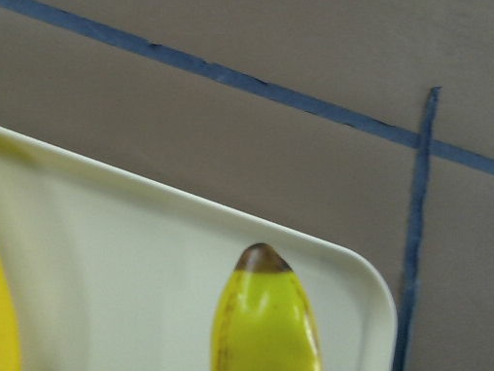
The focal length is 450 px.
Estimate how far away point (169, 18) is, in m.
0.247
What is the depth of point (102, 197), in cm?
21.6
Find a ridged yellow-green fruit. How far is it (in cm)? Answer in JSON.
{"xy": [264, 332], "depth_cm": 13.8}
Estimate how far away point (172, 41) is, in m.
0.244
